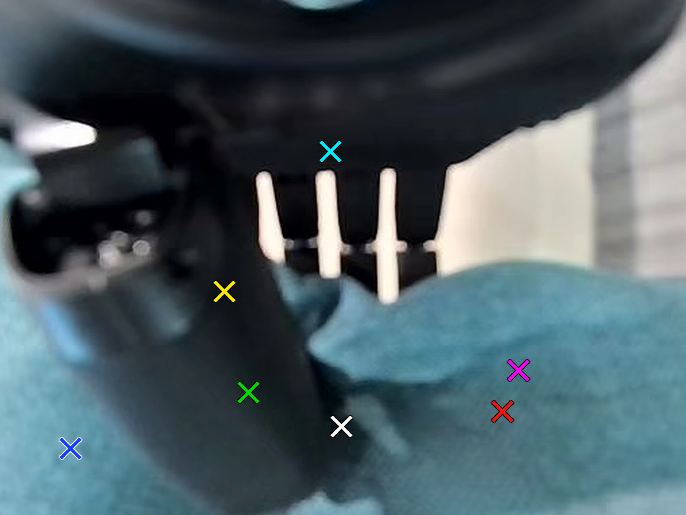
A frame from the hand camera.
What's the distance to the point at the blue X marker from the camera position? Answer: Roughly 7.6 centimetres.
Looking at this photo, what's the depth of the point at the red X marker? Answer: Roughly 9.6 centimetres.
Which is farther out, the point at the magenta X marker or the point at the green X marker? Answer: The point at the magenta X marker.
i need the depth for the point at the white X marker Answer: Roughly 9.4 centimetres.
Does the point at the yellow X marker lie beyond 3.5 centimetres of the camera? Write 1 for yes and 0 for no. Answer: 1
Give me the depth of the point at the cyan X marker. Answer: Roughly 6.6 centimetres.
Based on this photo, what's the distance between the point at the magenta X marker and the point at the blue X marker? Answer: Roughly 9.4 centimetres.
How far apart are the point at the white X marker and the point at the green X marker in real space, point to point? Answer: Roughly 3.2 centimetres.
